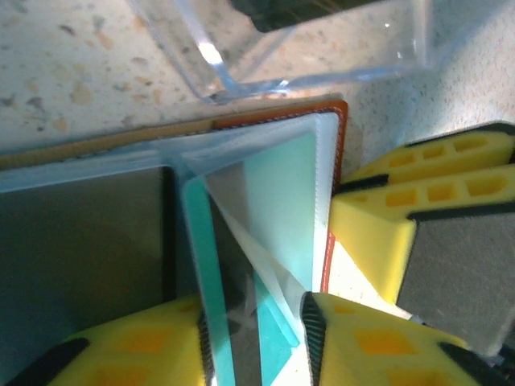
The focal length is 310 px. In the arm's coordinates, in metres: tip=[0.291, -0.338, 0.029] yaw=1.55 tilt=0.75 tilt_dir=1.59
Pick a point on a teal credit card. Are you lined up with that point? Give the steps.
Teal credit card: pixel (211, 297)
Going straight down, the gripper lands at: (249, 297)
Offset right in the picture ≈ -0.014 m
Offset up in the picture ≈ 0.012 m
Picture right, in the arm's axes = (cos(yaw), sin(yaw)) = (cos(1.55), sin(1.55)) = (0.021, 1.000)
Picture up, in the arm's axes = (-sin(yaw), cos(yaw)) = (-1.000, 0.021)
Move = offset right × picture right + offset up × picture up = -0.014 × (0.021, 1.000) + 0.012 × (-1.000, 0.021) = (-0.012, -0.014) m
Goal = tip + move = (0.291, -0.338) + (-0.012, -0.014) = (0.279, -0.352) m
Length of the move = √((-0.012)² + (-0.014)²) = 0.018 m
Lined up (within 0.02 m)? 0.018 < 0.02, so yes
